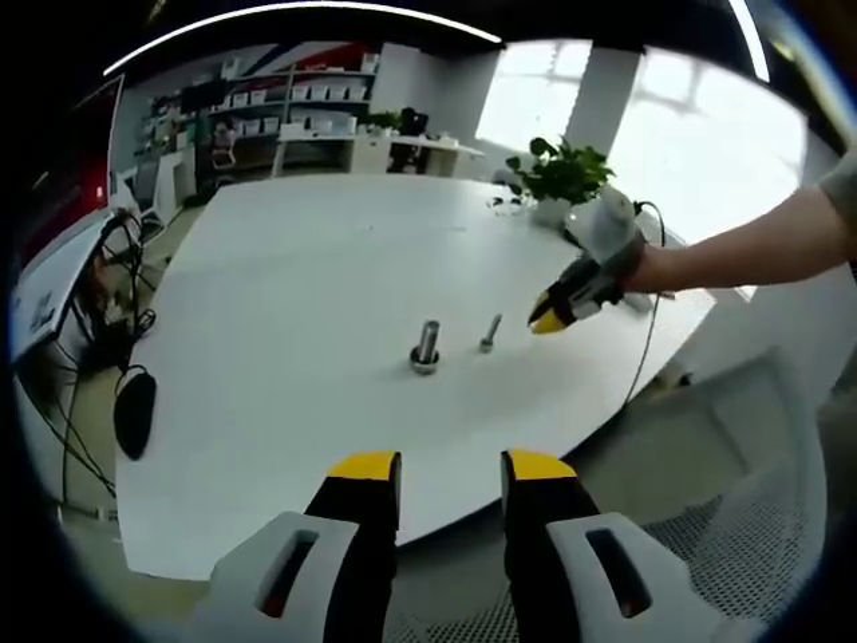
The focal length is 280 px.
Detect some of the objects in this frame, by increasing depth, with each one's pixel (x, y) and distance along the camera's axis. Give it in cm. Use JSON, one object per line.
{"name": "large metal bolt", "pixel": [423, 359], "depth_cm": 33.6}
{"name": "white desk", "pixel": [304, 324], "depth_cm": 35.9}
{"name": "green potted plant", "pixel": [561, 177], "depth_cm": 85.5}
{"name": "white desk", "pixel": [367, 154], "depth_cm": 251.6}
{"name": "green potted plant", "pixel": [390, 119], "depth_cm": 256.8}
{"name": "black office chair", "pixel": [414, 123], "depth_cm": 306.1}

